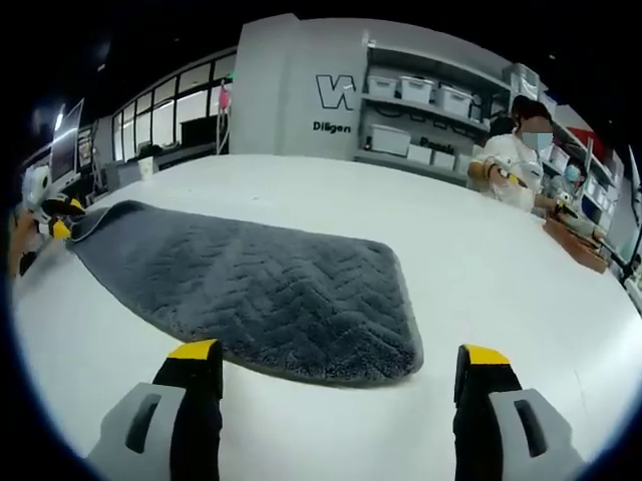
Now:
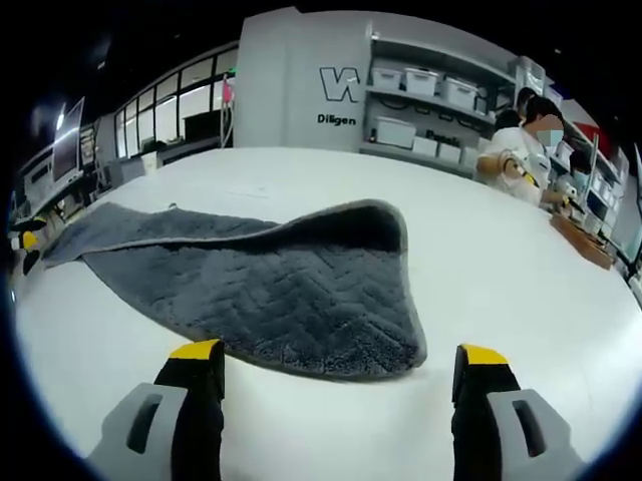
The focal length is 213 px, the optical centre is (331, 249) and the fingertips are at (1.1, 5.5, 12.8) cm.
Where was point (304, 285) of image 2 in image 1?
[306, 294]
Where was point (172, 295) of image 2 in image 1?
[175, 302]
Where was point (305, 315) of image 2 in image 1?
[307, 323]
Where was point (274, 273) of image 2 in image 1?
[276, 282]
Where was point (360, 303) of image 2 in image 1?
[360, 311]
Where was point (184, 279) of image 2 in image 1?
[187, 287]
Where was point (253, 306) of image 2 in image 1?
[256, 314]
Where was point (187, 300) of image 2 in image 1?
[190, 307]
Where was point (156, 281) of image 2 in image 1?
[159, 288]
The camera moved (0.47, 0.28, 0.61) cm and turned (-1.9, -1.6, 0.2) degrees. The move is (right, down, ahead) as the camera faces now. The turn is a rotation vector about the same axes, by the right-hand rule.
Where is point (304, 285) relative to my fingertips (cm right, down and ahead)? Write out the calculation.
Match in image 1: (306, 294)
Lens distortion: small
Without the rotation = (306, 294) rotated by (1.9, 1.6, -0.2) degrees = (312, 287)
Shift in x = 312 - 304 = 8 px, too small to triangulate
Depth by eye ~ 15.9 cm
Right of the camera = (x - centre x) * depth / focal length = (304 - 331) * 15.9 / 213 = -2.0 cm
Down from the camera = (y - centre y) * depth / focal length = (285 - 249) * 15.9 / 213 = 2.7 cm
Offset = (right, down, depth) - fingertips = (-2.0, 2.7, 15.9) - (1.1, 5.5, 12.8) = (-3.1, -2.8, 3.1) cm
Would closing now pinch that exact spot? no
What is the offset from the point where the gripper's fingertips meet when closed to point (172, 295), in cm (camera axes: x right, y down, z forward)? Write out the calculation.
Match in image 1: (175, 302)
Lens distortion: too large to triangulate
Depth by eye ~ 13.8 cm
Right of the camera ~ -13.4 cm
Down from the camera ~ 3.8 cm
Offset = (right, down, depth) - fingertips = (-13.4, 3.8, 13.8) - (1.1, 5.5, 12.8) = (-14.5, -1.7, 1.0) cm
Would closing now pinch that exact spot? no
